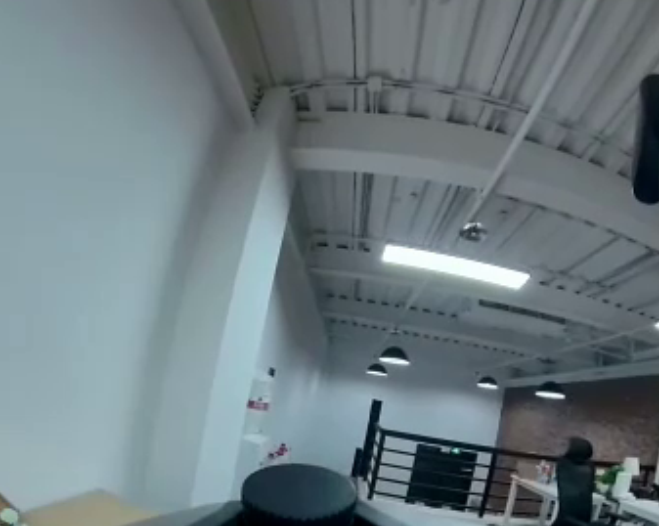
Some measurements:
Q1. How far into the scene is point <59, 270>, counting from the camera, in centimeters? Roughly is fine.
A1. Around 61 cm.

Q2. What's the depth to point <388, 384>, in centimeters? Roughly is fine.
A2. Around 449 cm.

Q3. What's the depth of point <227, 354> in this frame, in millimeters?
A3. Around 1207 mm.

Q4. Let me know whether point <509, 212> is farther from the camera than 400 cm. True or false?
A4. False.

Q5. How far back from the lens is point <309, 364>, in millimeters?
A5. Around 4082 mm.

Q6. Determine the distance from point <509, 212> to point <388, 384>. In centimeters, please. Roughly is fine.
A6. Around 317 cm.

